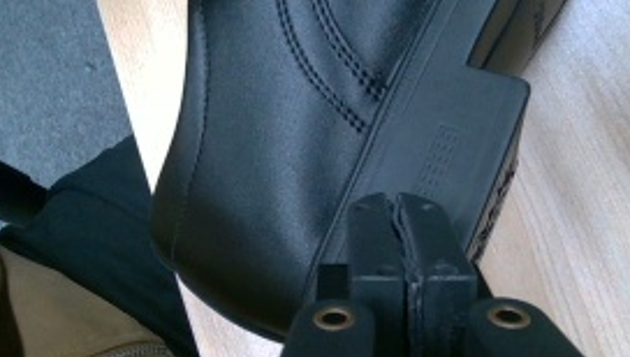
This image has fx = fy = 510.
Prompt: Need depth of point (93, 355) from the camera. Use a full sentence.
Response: From the lens, point (93, 355) is about 0.245 meters away.

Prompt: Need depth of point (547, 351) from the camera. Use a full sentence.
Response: From the lens, point (547, 351) is about 0.060 meters away.

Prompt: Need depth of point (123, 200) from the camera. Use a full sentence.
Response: From the lens, point (123, 200) is about 0.326 meters away.

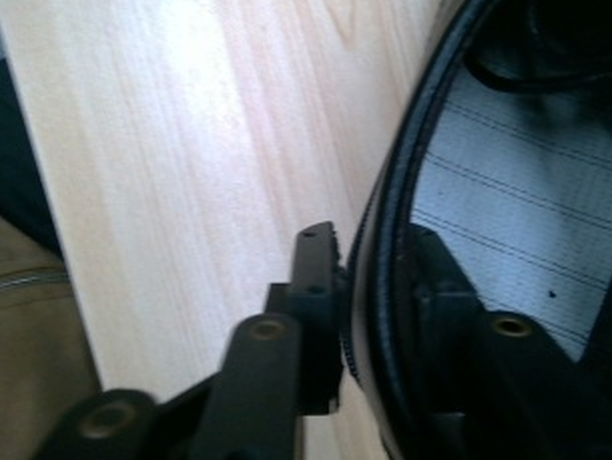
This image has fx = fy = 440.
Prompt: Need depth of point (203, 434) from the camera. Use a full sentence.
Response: From the lens, point (203, 434) is about 0.052 meters away.

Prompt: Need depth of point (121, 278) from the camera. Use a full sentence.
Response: From the lens, point (121, 278) is about 0.173 meters away.

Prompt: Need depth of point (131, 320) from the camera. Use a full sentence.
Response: From the lens, point (131, 320) is about 0.173 meters away.

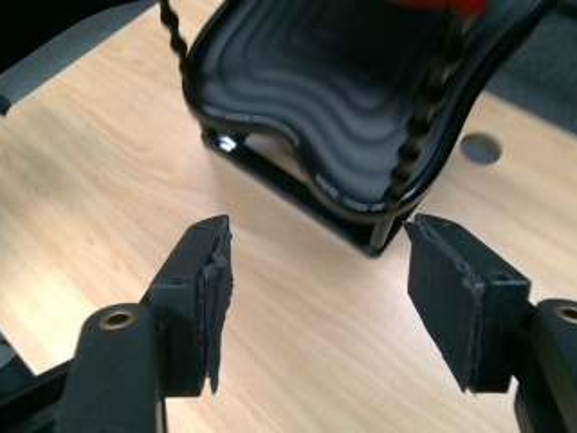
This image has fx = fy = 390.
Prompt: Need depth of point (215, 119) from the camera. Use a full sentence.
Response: From the lens, point (215, 119) is about 0.391 meters away.

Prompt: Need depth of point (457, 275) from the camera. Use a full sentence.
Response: From the lens, point (457, 275) is about 0.076 meters away.

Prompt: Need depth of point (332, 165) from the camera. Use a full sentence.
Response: From the lens, point (332, 165) is about 0.359 meters away.

